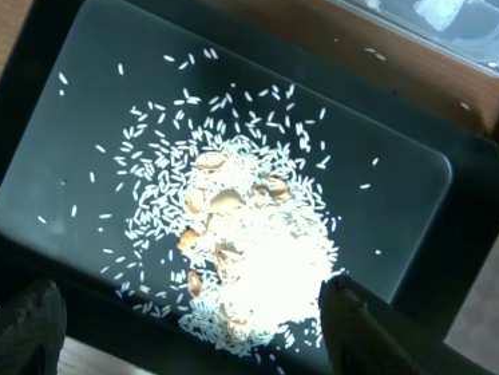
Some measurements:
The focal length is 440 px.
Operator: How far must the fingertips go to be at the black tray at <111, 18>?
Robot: 7.7 inches
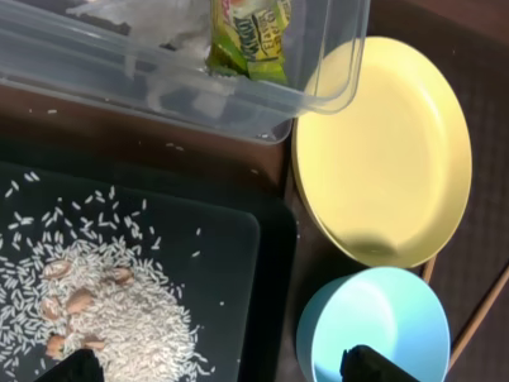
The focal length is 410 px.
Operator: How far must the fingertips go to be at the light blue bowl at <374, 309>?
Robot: 10.8 inches
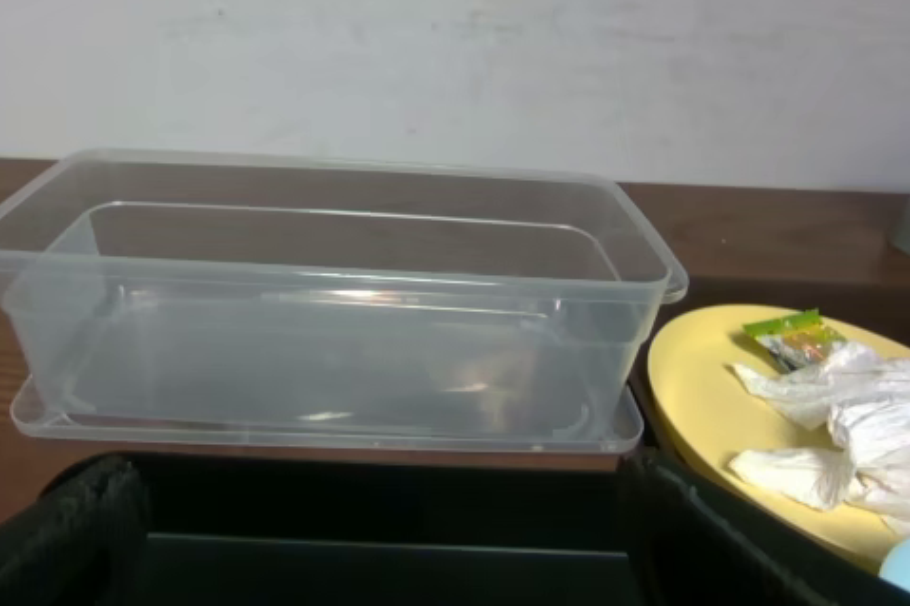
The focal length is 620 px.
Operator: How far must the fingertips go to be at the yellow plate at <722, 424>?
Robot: 11.8 inches
